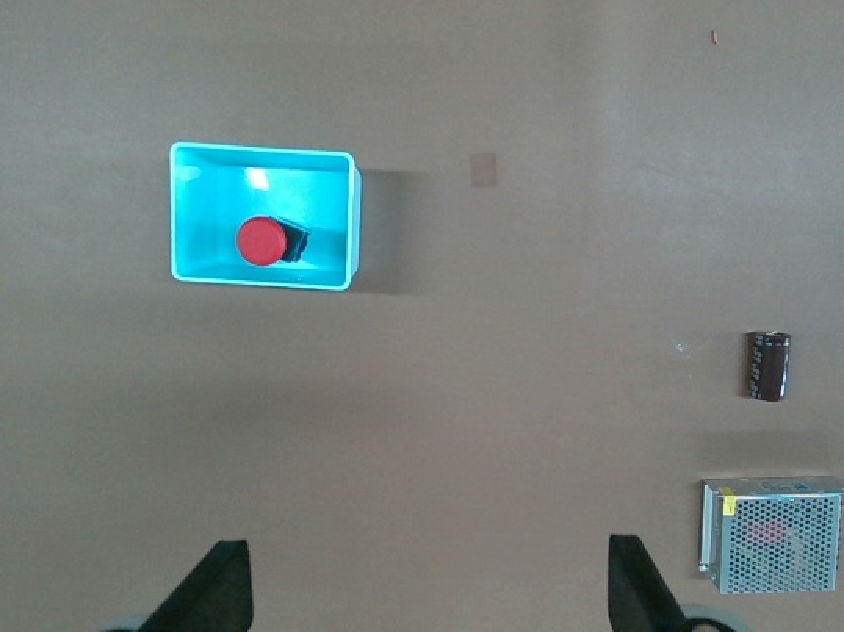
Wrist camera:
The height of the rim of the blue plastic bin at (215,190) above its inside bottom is 2.7 inches.
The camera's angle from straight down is 9°.
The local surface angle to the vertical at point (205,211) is 7°.
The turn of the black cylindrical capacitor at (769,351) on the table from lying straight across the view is 88°.
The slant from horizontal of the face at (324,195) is 1°.
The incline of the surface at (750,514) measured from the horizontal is 2°.
